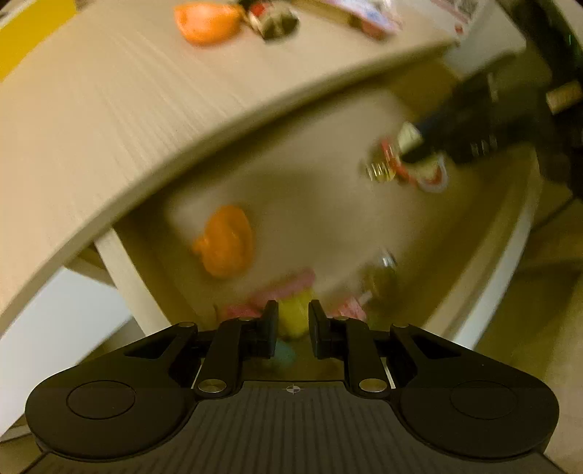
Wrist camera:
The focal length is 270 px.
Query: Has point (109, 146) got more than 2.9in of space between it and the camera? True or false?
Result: true
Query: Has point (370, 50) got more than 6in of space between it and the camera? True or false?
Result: true
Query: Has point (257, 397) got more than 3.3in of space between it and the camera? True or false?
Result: false
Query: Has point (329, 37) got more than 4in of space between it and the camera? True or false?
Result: true
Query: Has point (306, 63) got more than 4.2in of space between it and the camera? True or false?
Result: true
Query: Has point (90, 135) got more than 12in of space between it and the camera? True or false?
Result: false
